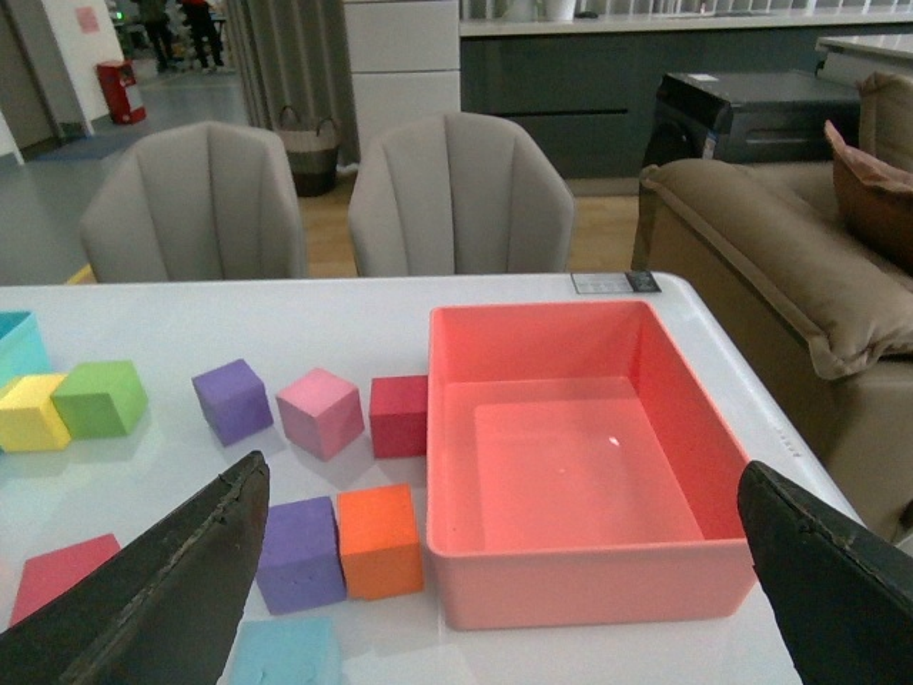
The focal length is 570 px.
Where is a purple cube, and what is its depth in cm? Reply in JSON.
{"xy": [301, 551], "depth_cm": 42.0}
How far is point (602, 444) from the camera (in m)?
0.598
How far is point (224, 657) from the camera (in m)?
0.086
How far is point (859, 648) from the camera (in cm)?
7.4
